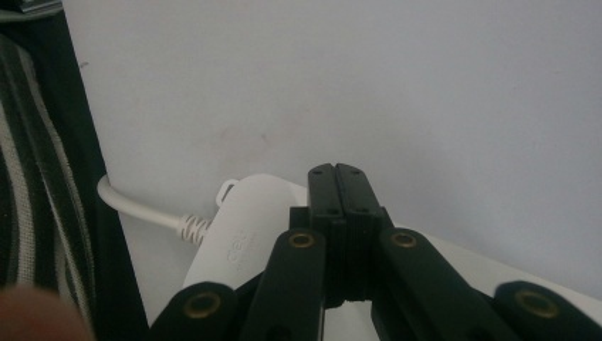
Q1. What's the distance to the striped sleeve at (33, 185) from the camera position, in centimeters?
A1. The depth is 18.3 cm.

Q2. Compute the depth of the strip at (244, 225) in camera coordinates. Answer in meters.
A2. Close to 0.128 m.

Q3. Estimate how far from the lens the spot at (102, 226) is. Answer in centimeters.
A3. Looks like 19.9 cm.

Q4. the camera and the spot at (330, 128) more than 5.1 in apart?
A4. Yes.

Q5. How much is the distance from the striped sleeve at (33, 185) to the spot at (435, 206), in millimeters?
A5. Approximately 233 mm.

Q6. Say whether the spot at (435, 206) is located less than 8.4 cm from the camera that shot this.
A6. No.

